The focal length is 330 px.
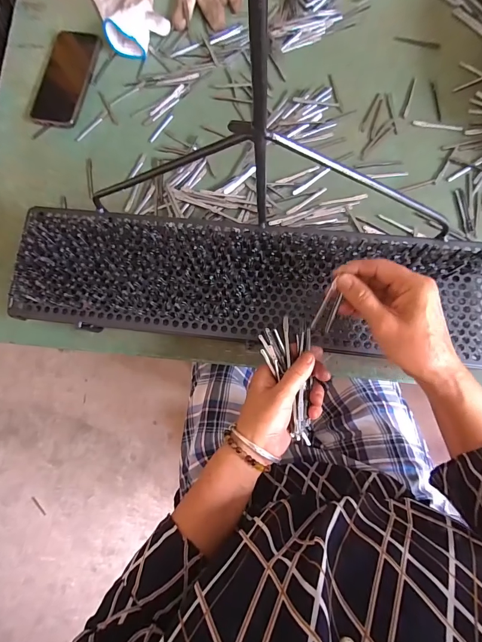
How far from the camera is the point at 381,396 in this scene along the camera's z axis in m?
0.481

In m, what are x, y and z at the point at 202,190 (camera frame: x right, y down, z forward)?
(-0.057, -0.193, 0.491)

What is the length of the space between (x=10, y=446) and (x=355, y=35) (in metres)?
1.381

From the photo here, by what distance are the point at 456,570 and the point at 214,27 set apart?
2.409ft

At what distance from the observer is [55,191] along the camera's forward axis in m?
0.515

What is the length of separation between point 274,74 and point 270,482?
23.15 inches

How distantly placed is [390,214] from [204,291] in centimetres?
28.6

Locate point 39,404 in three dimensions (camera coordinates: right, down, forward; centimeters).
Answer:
(-66.6, 27.6, 110.3)

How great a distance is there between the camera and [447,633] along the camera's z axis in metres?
0.201

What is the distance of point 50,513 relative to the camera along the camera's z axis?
1069 mm

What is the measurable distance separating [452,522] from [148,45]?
0.756 m

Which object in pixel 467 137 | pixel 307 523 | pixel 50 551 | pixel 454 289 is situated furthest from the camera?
pixel 50 551

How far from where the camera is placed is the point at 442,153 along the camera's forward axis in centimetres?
47.4

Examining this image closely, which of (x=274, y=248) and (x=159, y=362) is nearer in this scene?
(x=274, y=248)

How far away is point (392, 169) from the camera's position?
480 mm

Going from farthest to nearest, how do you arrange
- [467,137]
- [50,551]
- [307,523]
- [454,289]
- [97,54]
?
[50,551] > [97,54] > [467,137] > [454,289] > [307,523]

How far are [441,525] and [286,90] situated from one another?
1.931 ft

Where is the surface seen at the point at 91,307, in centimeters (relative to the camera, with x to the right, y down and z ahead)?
(-18.3, -1.6, 40.8)

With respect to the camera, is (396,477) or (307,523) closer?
(307,523)

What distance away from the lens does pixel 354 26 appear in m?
0.518

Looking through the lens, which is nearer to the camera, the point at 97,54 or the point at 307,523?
the point at 307,523

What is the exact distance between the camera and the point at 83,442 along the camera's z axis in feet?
3.569

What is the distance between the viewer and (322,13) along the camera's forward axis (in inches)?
20.37
